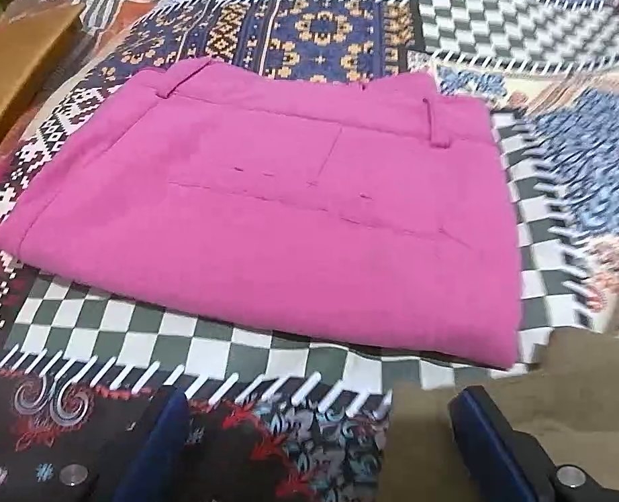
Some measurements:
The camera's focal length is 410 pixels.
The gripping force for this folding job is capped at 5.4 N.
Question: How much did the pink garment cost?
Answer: I can't tell its price from the photo.

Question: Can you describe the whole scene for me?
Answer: A folded pink garment with belt loops lies on a patchwork-style cloth full of mixed patterns, including checks and ornate motifs. A piece of olive-brown fabric sits at the lower right, and the dark tips of a gripper show along the bottom edge.

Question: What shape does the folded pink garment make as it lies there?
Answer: It makes a roughly four-sided shape, wider along the bottom than the top.

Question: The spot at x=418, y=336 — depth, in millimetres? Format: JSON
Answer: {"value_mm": 145}

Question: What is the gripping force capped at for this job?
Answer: 5.4 N

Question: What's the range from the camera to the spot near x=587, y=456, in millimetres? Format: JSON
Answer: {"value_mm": 92}

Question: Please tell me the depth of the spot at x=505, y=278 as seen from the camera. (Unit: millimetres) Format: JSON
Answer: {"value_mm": 154}

